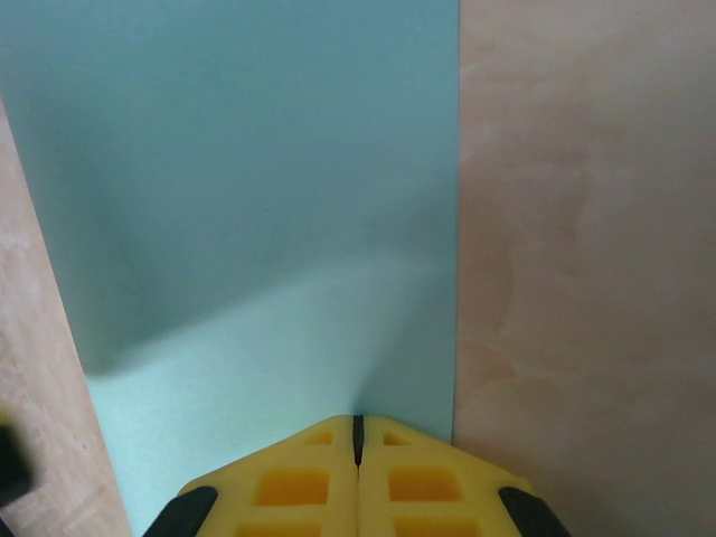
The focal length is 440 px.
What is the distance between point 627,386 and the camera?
62 mm

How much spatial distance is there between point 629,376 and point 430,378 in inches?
1.26

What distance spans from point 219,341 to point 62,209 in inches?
3.58

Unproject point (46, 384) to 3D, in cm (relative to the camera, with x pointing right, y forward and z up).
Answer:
(-15.8, 22.1, -5.6)

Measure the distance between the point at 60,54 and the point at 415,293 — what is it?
131 millimetres

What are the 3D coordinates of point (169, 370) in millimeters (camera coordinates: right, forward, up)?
(-59, 138, -31)

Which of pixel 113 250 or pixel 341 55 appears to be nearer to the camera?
pixel 341 55

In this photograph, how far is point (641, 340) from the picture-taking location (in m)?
0.06

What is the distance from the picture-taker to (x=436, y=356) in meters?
0.08

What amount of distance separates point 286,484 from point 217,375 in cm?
5.6

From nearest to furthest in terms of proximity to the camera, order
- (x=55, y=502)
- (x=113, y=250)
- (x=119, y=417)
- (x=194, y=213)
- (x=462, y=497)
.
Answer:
(x=462, y=497) < (x=194, y=213) < (x=113, y=250) < (x=119, y=417) < (x=55, y=502)

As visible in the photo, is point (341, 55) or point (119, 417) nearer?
point (341, 55)

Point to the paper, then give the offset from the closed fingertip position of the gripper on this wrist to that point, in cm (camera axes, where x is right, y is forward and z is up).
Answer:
(257, 201), offset (-2.2, 0.2, 5.1)

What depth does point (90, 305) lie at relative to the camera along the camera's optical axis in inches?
6.40

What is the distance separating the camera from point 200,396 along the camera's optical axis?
13.0 cm

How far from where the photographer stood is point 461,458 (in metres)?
0.07

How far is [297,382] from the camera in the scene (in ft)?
0.33

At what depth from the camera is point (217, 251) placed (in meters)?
0.11
